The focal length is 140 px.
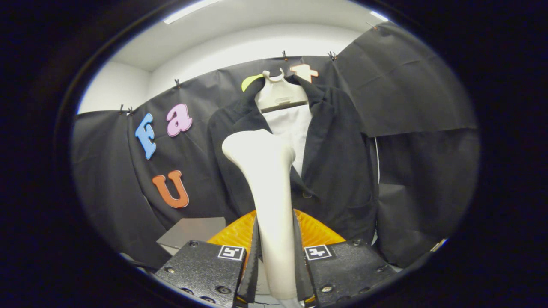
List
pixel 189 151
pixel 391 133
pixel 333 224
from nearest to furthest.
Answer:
pixel 333 224 → pixel 391 133 → pixel 189 151

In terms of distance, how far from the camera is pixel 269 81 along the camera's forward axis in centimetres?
33.3

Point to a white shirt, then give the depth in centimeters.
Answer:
(295, 128), 31.7 centimeters

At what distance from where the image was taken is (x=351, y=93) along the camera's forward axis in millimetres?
770

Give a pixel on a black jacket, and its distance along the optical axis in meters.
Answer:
(338, 171), 0.302 meters

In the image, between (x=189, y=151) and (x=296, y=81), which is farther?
(x=189, y=151)

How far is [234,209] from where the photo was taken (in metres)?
0.340

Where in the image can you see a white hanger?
(278, 94)

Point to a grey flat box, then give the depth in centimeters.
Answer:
[192,233], 43.3 centimeters

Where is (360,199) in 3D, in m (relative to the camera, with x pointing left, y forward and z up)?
(-0.214, 0.294, -0.130)

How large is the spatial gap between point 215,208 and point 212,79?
93.0 cm

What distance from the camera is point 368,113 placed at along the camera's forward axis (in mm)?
684

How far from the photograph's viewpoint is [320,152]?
29.6cm

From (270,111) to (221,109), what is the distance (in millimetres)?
132

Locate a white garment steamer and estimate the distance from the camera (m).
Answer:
(267, 188), 0.122 m

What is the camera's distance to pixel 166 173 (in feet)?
2.181

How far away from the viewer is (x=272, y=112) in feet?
1.048

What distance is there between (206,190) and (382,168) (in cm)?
120.1

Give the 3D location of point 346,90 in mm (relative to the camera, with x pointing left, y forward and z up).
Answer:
(-499, 806, 553)

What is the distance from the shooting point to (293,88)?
0.337 meters

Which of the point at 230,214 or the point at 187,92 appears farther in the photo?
the point at 187,92

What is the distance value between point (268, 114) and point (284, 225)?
282mm
